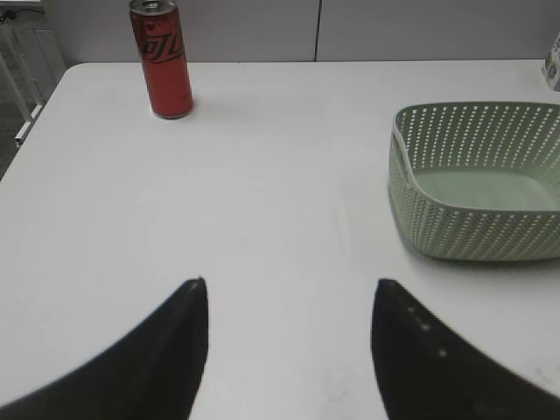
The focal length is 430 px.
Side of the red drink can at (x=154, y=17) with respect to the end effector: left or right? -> Going by the photo, left.
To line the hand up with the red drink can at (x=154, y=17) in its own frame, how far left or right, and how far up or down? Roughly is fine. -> The gripper should go 14 centimeters left and 9 centimeters up.
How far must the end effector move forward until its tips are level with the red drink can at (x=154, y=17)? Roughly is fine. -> 41 centimeters from the fingertips.
